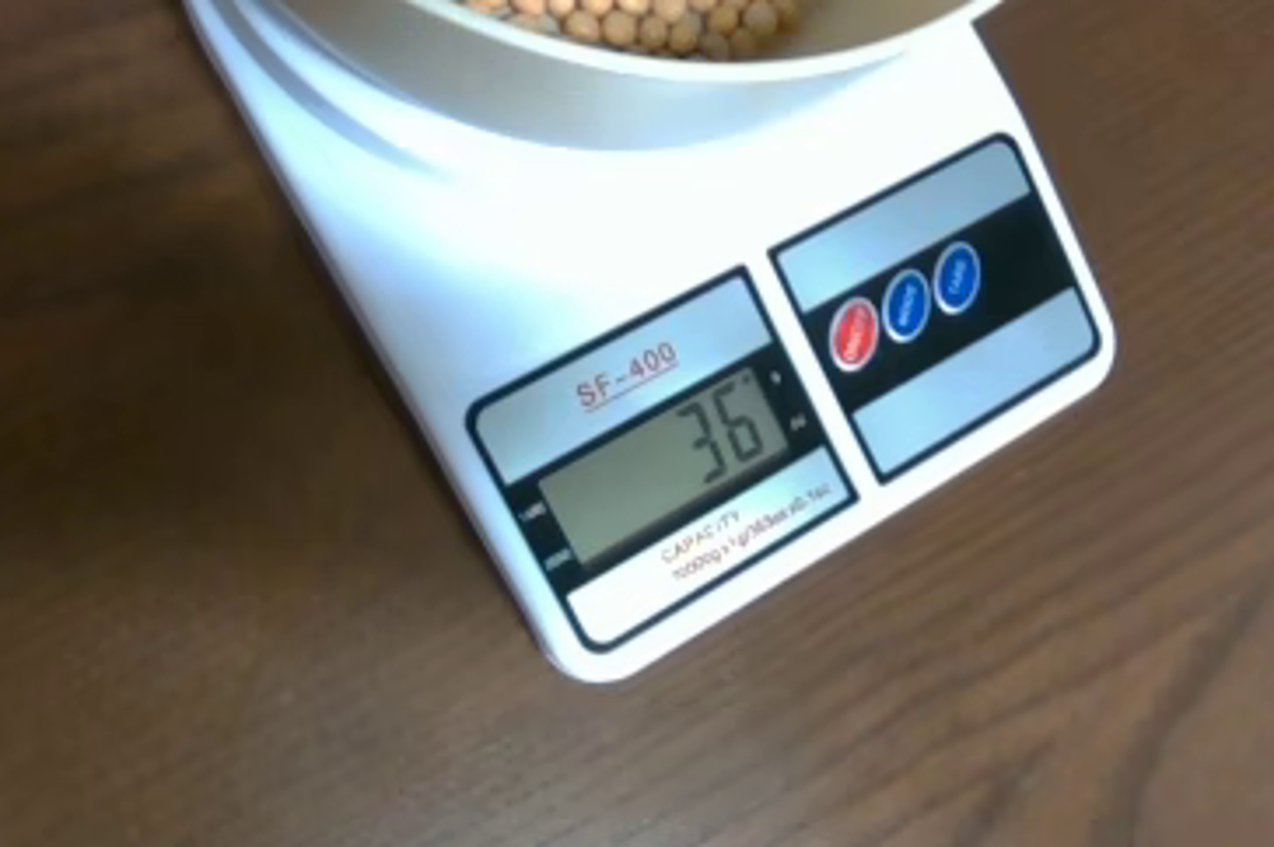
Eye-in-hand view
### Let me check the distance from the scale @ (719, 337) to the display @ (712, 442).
About 2.2 cm

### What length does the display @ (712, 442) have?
About 5.0 cm

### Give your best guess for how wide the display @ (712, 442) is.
About 1.8 cm

